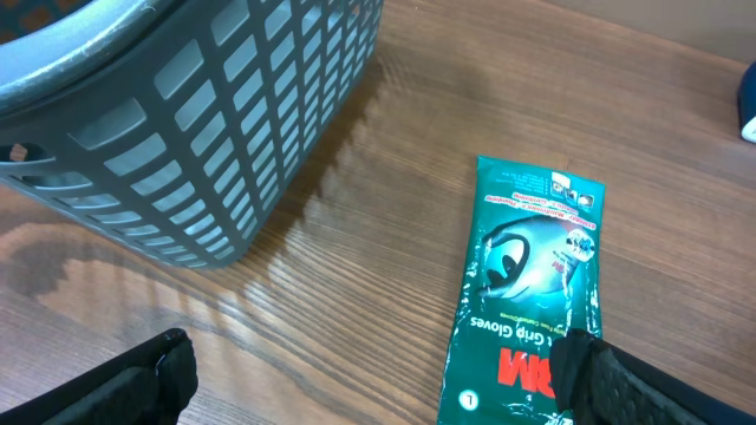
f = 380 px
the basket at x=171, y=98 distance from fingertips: 139 mm
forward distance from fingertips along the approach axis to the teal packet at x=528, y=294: 214 mm
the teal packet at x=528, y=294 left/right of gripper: Right
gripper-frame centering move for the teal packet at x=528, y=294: 138 mm to the right and 151 mm down
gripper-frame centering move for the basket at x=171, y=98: 88 mm to the left and 45 mm up
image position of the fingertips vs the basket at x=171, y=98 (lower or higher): Lower
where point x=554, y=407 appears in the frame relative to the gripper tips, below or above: Below
